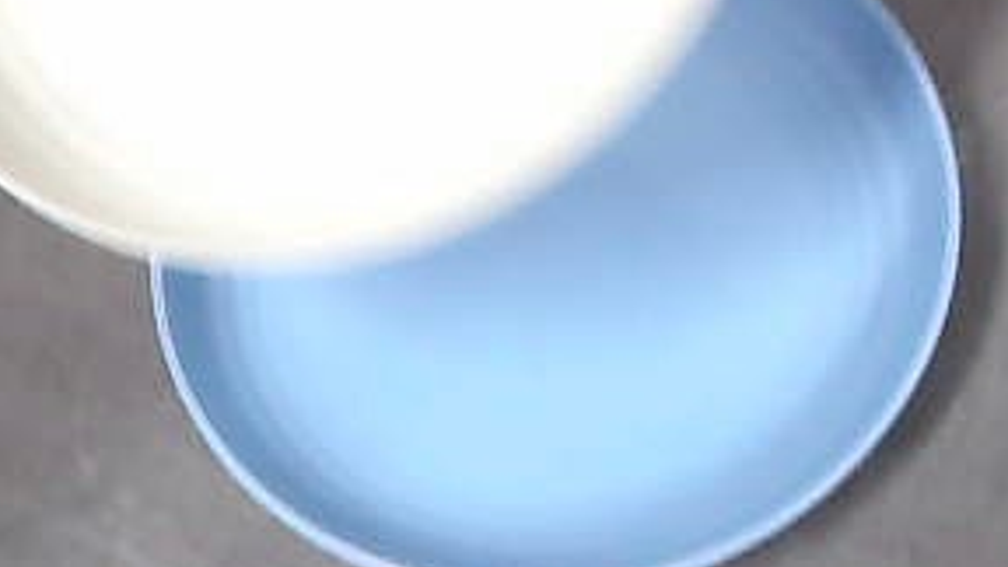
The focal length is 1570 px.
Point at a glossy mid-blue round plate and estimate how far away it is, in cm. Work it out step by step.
Position in the image: (603, 358)
Edge pixels: (270, 513), (949, 127)
Span in pixels = √((949 - 270)² + (513 - 127)²) = 781 px
Physical span ≈ 18.7 cm
Depth = focal length × physical span / span in pixels = 1570 × 18.7 / 781 = 37.6 cm
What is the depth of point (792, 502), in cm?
35.3
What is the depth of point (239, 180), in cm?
33.7
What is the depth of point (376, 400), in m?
0.402
